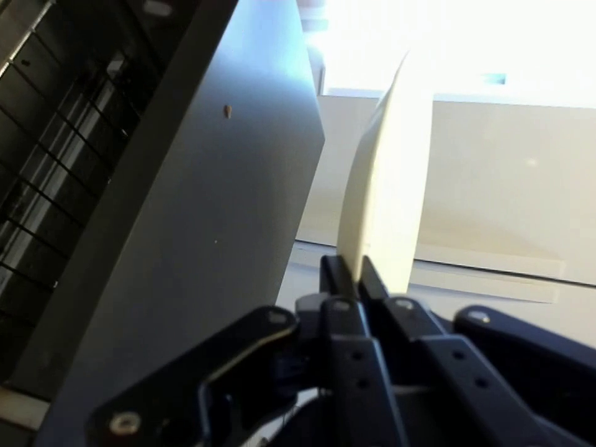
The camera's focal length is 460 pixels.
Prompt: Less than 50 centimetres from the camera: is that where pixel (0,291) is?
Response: yes

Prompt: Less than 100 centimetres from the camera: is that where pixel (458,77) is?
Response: no

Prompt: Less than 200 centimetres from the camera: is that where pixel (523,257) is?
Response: yes

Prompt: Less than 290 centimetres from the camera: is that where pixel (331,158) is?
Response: yes

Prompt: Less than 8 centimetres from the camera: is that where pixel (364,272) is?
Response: no

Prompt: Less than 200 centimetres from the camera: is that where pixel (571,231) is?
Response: yes

